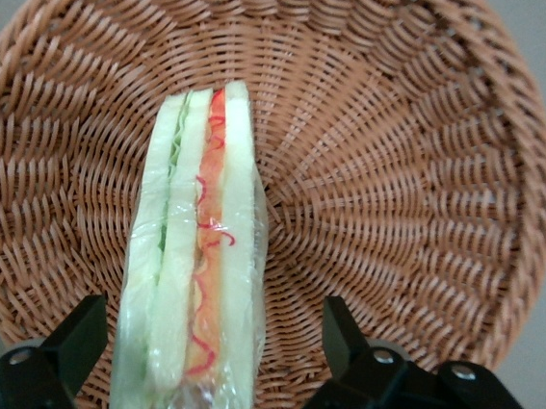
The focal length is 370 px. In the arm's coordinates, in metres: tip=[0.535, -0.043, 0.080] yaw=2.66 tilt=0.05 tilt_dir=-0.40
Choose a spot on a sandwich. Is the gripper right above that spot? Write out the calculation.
Sandwich: at (195, 255)
Going straight down, the gripper lands at: (217, 302)
Gap right in the image ≈ -0.007 m
Gap up in the image ≈ 0.028 m
Image right, in the arm's axes = (cos(yaw), sin(yaw)) = (cos(2.66), sin(2.66)) = (-0.886, 0.463)
Image up, in the arm's axes = (-sin(yaw), cos(yaw)) = (-0.463, -0.886)
Move = gap right × image right + gap up × image up = -0.007 × (-0.886, 0.463) + 0.028 × (-0.463, -0.886) = (-0.007, -0.028) m
Target = tip + move = (0.535, -0.043) + (-0.007, -0.028) = (0.528, -0.071) m
Length of the move = √((-0.007)² + (-0.028)²) = 0.029 m
Lined up (within 0.02 m)? 0.029 ≥ 0.02, so no
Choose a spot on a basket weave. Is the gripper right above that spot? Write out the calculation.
Basket weave: at (387, 188)
Going straight down, the gripper lands at: (217, 302)
Gap right in the image ≈ 0.091 m
Gap up in the image ≈ 0.040 m
Image right, in the arm's axes = (cos(yaw), sin(yaw)) = (cos(2.66), sin(2.66)) = (-0.886, 0.463)
Image up, in the arm's axes = (-sin(yaw), cos(yaw)) = (-0.463, -0.886)
Move = gap right × image right + gap up × image up = 0.091 × (-0.886, 0.463) + 0.040 × (-0.463, -0.886) = (-0.099, 0.007) m
Target = tip + move = (0.535, -0.043) + (-0.099, 0.007) = (0.436, -0.036) m
Length of the move = √((-0.099)² + 0.007²) = 0.099 m
Lined up (within 0.02 m)? 0.099 ≥ 0.02, so no
